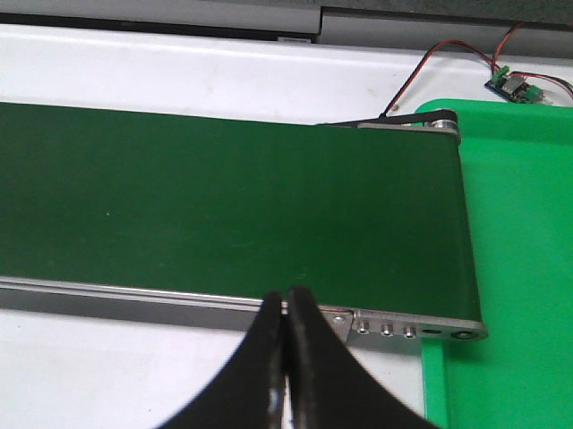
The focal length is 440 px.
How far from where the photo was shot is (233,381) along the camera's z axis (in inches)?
2.86

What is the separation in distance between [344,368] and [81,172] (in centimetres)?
30.1

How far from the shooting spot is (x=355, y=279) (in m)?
0.281

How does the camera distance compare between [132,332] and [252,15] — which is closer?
[132,332]

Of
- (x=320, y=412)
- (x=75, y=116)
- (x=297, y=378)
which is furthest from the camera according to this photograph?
(x=75, y=116)

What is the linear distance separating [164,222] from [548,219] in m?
0.314

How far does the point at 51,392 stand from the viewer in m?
0.306

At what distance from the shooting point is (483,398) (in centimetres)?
30.1

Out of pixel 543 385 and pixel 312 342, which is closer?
pixel 312 342

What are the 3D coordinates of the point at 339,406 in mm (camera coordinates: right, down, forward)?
(8, 29, 65)

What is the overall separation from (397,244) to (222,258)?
4.59 inches

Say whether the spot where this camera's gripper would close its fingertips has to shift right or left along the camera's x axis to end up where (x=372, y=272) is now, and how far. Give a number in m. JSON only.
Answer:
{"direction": "right", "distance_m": 0.054}

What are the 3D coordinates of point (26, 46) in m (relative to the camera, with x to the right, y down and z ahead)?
(-0.289, -0.177, 0.499)

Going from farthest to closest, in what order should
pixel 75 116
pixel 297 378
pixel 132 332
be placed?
pixel 75 116, pixel 132 332, pixel 297 378

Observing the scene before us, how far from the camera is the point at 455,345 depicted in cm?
32.0

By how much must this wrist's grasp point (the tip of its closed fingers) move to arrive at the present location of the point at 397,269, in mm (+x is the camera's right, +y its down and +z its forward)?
(71, 10, 168)

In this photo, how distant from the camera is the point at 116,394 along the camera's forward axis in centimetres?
30.7

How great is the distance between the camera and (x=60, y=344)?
0.325m

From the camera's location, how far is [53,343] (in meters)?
0.325

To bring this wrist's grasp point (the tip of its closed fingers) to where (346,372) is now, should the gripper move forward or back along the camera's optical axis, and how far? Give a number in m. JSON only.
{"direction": "back", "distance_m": 0.042}

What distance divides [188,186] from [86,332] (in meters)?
0.134

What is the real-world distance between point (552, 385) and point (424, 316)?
0.396 ft

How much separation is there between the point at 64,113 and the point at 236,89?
0.570 ft

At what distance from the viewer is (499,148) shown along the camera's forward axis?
1.370 ft

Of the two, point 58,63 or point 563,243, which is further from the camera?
point 58,63

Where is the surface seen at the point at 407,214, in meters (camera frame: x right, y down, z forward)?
(0.086, 0.007, 0.306)

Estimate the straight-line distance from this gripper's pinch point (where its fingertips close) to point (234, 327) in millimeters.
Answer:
222
